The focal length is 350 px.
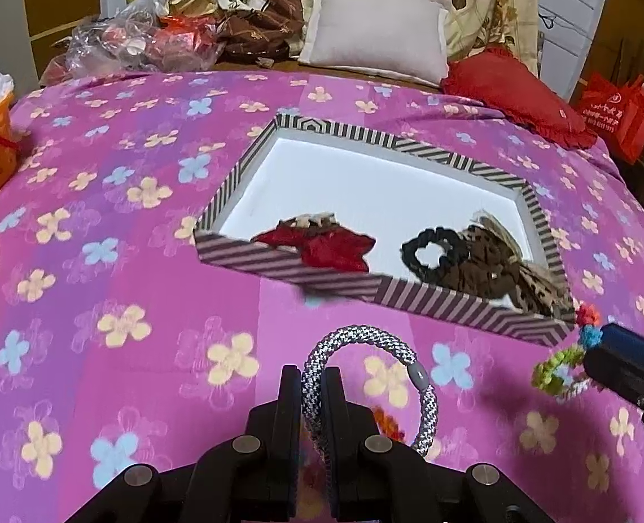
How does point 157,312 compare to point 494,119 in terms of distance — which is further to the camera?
point 494,119

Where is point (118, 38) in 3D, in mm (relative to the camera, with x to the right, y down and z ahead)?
(-519, -607, 660)

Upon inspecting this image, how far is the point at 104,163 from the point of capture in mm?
370

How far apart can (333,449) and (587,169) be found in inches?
32.53

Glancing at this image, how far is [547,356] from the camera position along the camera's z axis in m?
0.26

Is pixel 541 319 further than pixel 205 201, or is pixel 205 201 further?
pixel 205 201

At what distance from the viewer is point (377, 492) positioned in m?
0.06

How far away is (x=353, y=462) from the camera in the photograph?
0.234ft

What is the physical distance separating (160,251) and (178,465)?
18.2 cm

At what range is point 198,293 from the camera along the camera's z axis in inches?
10.13

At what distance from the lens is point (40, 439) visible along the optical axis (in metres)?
0.16

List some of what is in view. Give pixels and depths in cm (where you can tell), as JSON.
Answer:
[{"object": "silver braided bracelet", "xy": [372, 378]}, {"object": "bed", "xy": [98, 277], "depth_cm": 25.5}]

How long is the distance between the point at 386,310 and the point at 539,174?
0.45 metres

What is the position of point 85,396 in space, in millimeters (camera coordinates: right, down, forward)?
(-163, 90, 186)

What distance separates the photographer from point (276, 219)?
12.62 inches

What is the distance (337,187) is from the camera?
367 mm

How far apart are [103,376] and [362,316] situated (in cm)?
19.8

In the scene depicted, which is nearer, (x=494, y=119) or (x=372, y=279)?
(x=372, y=279)
